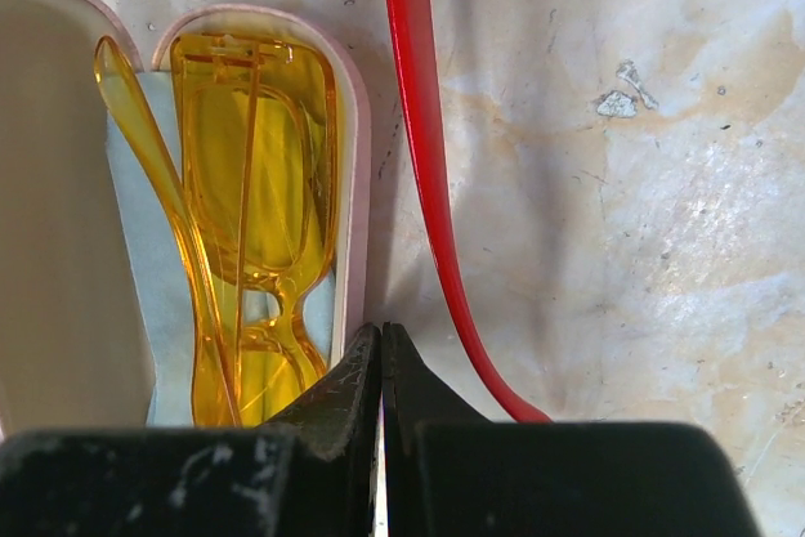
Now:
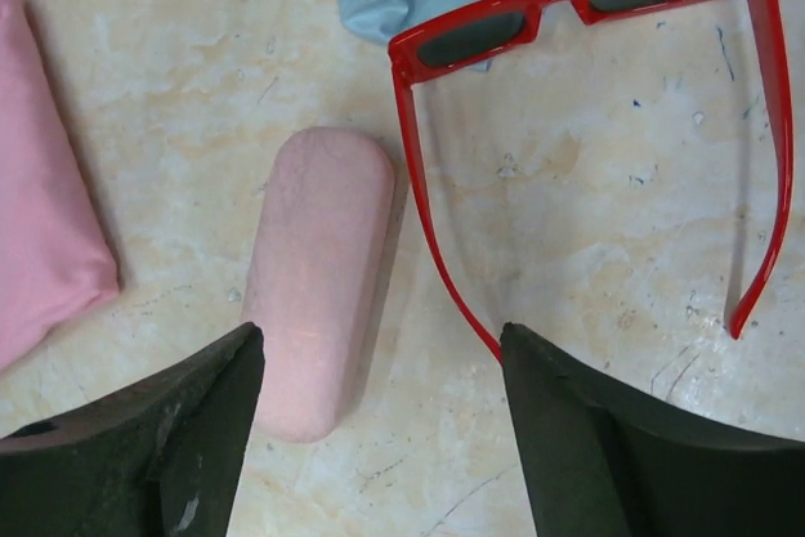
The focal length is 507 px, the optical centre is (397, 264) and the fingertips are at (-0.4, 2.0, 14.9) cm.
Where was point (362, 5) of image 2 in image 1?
out of view
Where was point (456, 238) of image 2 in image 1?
[490, 226]
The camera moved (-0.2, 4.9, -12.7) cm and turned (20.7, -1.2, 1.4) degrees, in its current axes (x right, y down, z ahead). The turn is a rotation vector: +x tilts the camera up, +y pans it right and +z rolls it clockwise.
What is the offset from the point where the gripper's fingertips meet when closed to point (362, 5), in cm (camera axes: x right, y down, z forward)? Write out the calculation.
Match in image 1: out of view, so can't triangulate
Depth ≈ 25.1 cm
Right of the camera = (x - centre x) × depth / focal length = (362 - 397) × 25.1 / 507 = -1.7 cm
Down from the camera = (y - centre y) × depth / focal length = (5 - 264) × 25.1 / 507 = -12.8 cm
Offset = (right, down, depth) - fingertips = (-1.7, -12.8, 25.1) - (-0.4, 2.0, 14.9) = (-1.3, -14.8, 10.2) cm
Between the fingers? no
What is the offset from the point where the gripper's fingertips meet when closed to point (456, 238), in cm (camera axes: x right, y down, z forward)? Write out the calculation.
Match in image 1: (490, 226)
Lens distortion: small
Without the rotation = (490, 226) rotated by (-20.7, 1.2, -1.4) degrees = (506, 411)
Parallax in y = 411 - 238 = 173 px
Pixels from centre = 411 - 264 = 147 px
Depth = (focal length × move down - pixels from centre × move ahead) / parallax = (507 × 4.9 - 147 × (-12.7)) / 173 = (2484.3 - (-1866.9)) / 173 = 4351.2 / 173 = 25.2 cm
Right of the camera = (x - centre x) × depth / focal length = (456 - 397) × 25.2 / 507 = 2.9 cm
Down from the camera = (y - centre y) × depth / focal length = (238 - 264) × 25.2 / 507 = -1.3 cm
Offset = (right, down, depth) - fingertips = (2.9, -1.3, 25.2) - (-0.4, 2.0, 14.9) = (3.3, -3.3, 10.3) cm
Between the fingers? no
